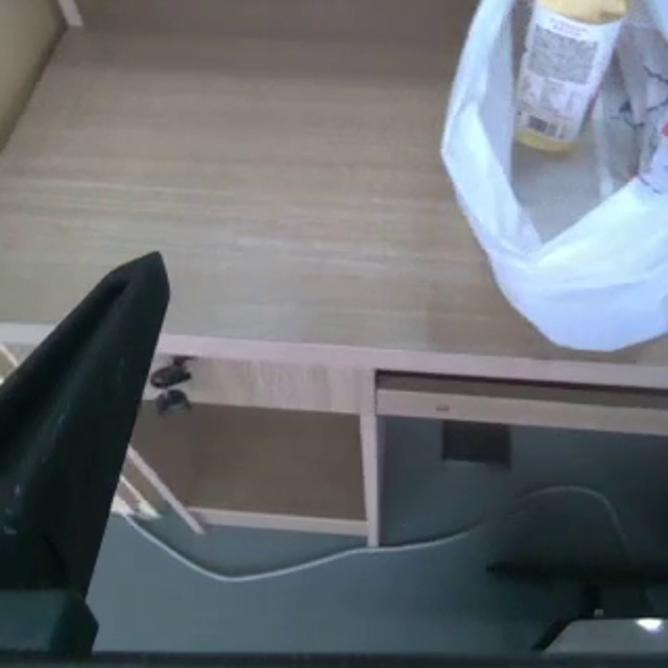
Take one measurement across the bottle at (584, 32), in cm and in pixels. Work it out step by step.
Real size ≈ 5.9 cm
Edge pixels: (533, 15), (614, 42)
Apparent size = √((614 - 533)² + (42 - 15)²) = 85 px
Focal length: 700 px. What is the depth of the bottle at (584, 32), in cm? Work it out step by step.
Depth = focal length × real size / apparent size = 700 × 5.9 / 85 = 48.6 cm
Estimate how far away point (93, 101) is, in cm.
60.4
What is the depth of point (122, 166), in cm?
56.2
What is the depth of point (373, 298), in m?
0.493
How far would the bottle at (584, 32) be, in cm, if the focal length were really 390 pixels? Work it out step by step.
Depth = focal length × real size / apparent size = 390 × 5.9 / 85 = 27.1 cm
